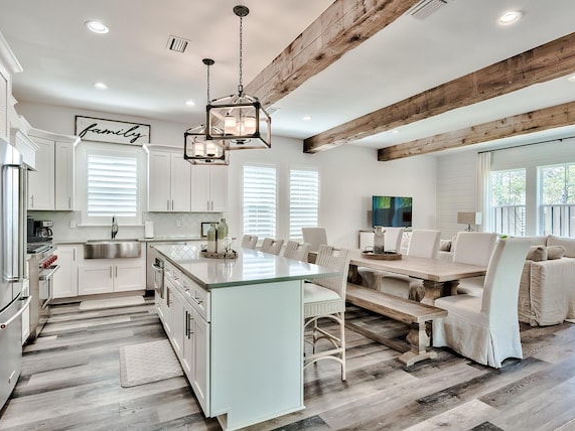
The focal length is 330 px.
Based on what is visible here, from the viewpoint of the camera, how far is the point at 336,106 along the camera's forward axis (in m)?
4.92

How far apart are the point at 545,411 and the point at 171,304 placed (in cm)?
291

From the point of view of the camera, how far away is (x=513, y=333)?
3006 millimetres

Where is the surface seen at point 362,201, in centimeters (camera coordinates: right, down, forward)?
(178, -33, 793)

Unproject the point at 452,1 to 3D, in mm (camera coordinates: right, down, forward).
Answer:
(1225, -1590, 2469)

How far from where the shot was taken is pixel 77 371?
2.68 metres

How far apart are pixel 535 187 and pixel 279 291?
295 inches

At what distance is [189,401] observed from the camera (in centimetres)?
226

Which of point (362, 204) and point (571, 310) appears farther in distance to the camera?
point (362, 204)

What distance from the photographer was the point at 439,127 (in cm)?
617

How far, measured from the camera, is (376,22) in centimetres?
221

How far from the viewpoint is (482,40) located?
3069 millimetres

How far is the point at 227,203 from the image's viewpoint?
5.93m

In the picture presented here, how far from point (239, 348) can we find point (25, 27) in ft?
10.8

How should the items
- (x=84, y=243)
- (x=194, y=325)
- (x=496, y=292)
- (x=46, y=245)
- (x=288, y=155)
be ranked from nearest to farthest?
(x=194, y=325)
(x=496, y=292)
(x=46, y=245)
(x=84, y=243)
(x=288, y=155)

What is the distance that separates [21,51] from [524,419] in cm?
524

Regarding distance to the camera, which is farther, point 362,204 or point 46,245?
point 362,204

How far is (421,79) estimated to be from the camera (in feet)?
12.9

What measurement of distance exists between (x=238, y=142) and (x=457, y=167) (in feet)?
24.8

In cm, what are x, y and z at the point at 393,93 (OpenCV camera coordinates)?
(140, -163, 441)

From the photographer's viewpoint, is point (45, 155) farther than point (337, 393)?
Yes

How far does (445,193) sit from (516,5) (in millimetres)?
6854

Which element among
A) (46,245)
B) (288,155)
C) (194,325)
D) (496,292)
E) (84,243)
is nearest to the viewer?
(194,325)
